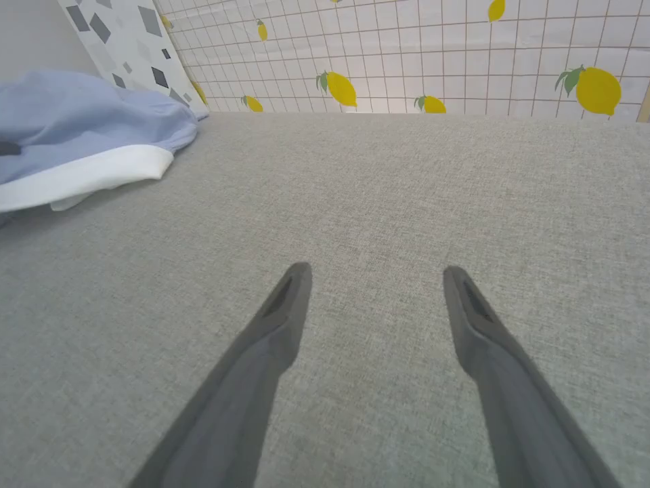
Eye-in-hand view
What's the distance from my viewpoint to pixel (196,26)?
The photo places pixel (196,26) at a depth of 100.2 centimeters.
the depth at the garment seen at (74,115)?
Measured from the camera, the garment seen at (74,115) is 32.3 centimeters away.
How far into the scene is pixel (374,410), counting from the camera?
The estimated depth of pixel (374,410) from the camera is 11.5 centimeters.
How far off is pixel (196,26) from the garment seen at (74,115)?
From the garment seen at (74,115) to pixel (196,26) it is 86.8 centimeters.
